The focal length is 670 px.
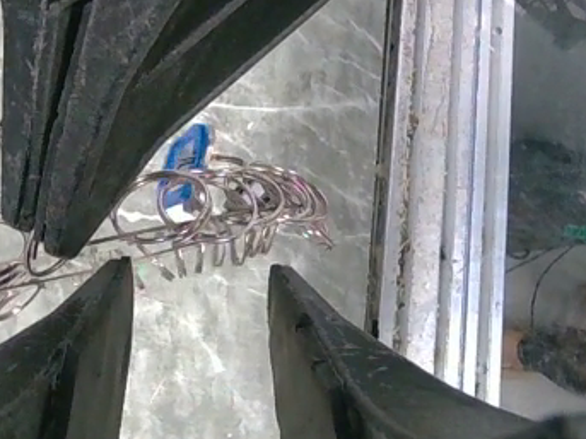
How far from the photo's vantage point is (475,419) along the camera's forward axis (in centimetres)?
8.8

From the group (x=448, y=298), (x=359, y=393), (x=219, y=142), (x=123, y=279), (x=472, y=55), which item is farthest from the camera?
(x=472, y=55)

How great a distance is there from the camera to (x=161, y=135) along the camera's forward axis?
0.122 m

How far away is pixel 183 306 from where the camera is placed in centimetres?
40.6

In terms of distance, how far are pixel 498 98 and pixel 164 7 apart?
449 mm

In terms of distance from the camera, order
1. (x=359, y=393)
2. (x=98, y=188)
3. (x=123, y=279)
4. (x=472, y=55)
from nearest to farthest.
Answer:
(x=359, y=393) → (x=98, y=188) → (x=123, y=279) → (x=472, y=55)

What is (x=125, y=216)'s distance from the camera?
1.319 ft

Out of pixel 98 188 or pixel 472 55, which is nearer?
pixel 98 188

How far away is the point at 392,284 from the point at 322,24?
18.3 centimetres

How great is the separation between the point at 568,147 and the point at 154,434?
361 millimetres

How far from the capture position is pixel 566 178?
20.30 inches

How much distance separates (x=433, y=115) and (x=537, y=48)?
117 millimetres

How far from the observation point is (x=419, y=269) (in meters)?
0.460

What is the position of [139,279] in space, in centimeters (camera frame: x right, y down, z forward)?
(-9.4, 3.6, 40.1)

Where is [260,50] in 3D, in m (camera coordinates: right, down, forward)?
(-0.006, -0.032, 0.124)

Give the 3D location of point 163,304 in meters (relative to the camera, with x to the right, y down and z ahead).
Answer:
(-0.079, 0.052, 0.403)

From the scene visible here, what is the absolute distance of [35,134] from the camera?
0.102 meters

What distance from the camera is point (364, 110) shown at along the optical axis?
1.524ft

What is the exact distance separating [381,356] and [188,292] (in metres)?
0.308

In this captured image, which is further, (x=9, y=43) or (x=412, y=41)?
(x=412, y=41)

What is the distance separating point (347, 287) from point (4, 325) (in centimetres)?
21.4

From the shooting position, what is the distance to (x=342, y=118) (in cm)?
45.8

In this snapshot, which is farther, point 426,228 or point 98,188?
point 426,228
